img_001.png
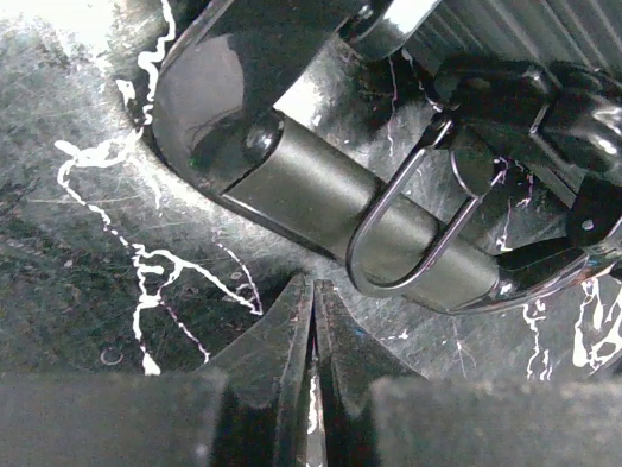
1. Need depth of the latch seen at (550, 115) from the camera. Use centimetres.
~10 cm
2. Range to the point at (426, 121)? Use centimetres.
~15 cm
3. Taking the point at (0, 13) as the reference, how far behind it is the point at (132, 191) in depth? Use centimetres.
~2 cm
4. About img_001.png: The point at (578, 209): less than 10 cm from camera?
no
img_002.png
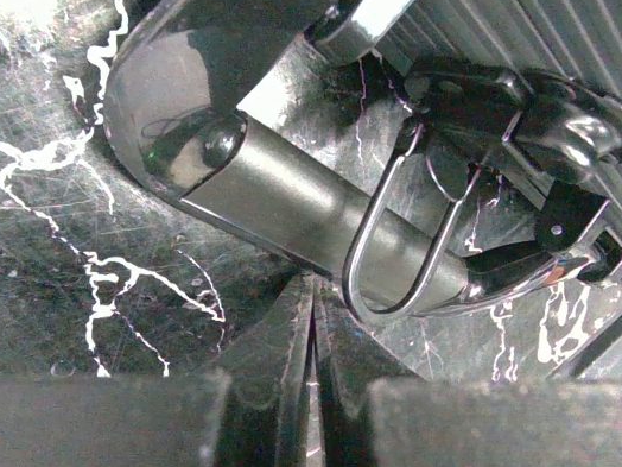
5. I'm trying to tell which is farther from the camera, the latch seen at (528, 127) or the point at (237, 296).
the point at (237, 296)
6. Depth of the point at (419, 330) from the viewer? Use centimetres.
~19 cm
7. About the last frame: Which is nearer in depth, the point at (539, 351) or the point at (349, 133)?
the point at (349, 133)
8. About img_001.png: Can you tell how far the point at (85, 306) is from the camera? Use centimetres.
~12 cm
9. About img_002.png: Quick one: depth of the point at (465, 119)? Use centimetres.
~11 cm
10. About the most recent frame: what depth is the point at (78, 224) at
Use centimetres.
~11 cm
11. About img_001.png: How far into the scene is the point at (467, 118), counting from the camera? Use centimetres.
~12 cm
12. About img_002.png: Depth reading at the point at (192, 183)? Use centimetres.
~10 cm
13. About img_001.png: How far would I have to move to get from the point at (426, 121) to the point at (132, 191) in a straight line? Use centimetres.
~9 cm
